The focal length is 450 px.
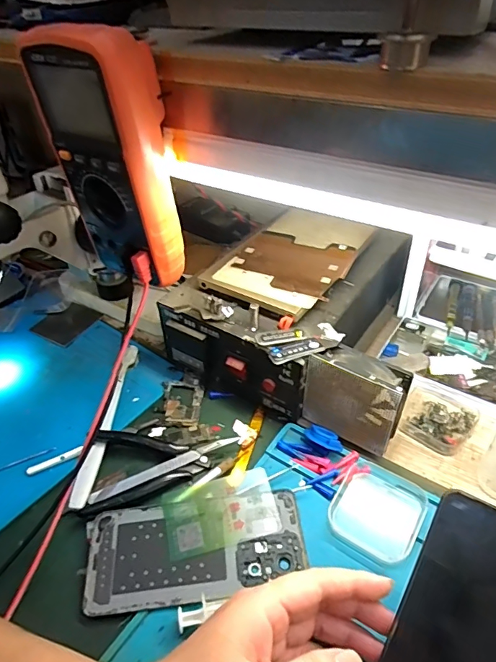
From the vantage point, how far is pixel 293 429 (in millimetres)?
413

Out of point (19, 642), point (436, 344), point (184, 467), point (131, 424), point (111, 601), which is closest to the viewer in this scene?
point (19, 642)

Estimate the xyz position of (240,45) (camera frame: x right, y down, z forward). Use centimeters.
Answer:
(-0.5, -20.0, 31.2)

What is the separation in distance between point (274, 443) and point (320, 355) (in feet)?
0.313

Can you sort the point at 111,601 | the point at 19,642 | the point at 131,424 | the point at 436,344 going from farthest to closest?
1. the point at 436,344
2. the point at 131,424
3. the point at 111,601
4. the point at 19,642

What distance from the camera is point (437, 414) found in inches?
15.97

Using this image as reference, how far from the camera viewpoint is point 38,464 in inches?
15.81

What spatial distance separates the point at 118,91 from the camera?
10.30 inches

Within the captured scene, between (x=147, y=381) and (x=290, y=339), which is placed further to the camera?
(x=147, y=381)

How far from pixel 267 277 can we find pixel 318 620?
0.279m

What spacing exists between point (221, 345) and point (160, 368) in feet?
0.343

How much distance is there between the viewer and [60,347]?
1.705 feet

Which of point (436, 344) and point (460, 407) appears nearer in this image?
point (460, 407)

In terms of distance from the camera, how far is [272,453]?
39.8 centimetres

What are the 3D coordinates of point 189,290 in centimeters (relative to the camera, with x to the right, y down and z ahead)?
(-5.9, -4.0, 45.1)

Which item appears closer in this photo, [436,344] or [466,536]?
[466,536]

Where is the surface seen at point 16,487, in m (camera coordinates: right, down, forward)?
(-0.199, 0.135, 0.385)

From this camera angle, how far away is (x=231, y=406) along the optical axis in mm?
444

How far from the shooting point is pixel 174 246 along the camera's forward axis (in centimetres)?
35.5

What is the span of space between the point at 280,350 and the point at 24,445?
0.258 meters

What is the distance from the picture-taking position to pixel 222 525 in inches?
13.49

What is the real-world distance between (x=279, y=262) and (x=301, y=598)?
29.7 cm

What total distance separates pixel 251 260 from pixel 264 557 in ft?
0.889
